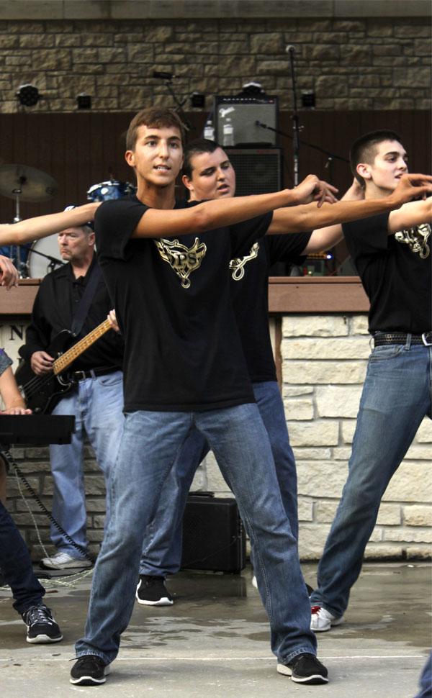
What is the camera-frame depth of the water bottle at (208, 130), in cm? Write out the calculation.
Edge pixels: (208, 118), (209, 140)
Physical size parallel to the image plane ≈ 21.5 cm
Size in pixels = sqrt((209 - 208)^2 + (140 - 118)^2) = 22 px
Focal length ≈ 2190 px
Distance = focal length * physical size / size in pixels = 2190 * 21.5 / 22 = 2140.2 cm
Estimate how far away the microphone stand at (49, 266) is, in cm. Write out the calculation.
Edge pixels: (27, 263), (63, 263)
Physical size parallel to the image plane ≈ 31.3 cm
Size in pixels = 63 - 27 = 36 px
Distance = focal length * physical size / size in pixels = 2190 * 31.3 / 36 = 1904.1 cm
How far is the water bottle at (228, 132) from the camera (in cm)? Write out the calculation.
Edge pixels: (228, 117), (228, 146)
Physical size parallel to the image plane ≈ 25.7 cm
Size in pixels = 146 - 117 = 29 px
Distance = focal length * physical size / size in pixels = 2190 * 25.7 / 29 = 1940.8 cm
